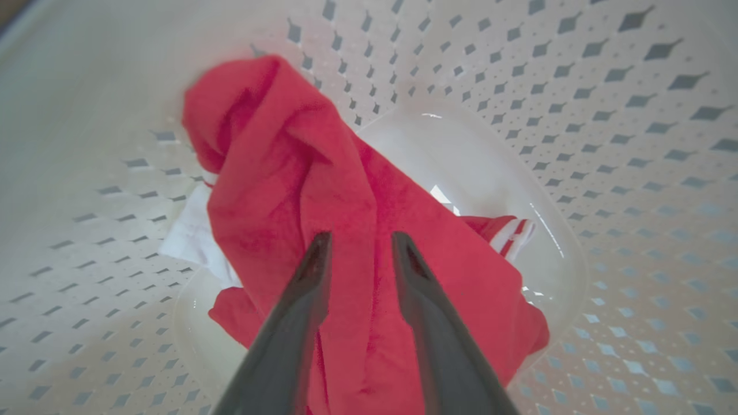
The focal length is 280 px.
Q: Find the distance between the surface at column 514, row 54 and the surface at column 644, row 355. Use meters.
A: 0.147 m
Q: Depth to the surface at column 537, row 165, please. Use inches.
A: 6.0 in
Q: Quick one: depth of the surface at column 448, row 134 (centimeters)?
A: 18.7 cm
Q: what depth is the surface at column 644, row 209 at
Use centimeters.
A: 11.5 cm
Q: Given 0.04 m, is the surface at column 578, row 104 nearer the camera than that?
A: No
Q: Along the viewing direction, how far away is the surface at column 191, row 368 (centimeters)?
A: 20.3 cm
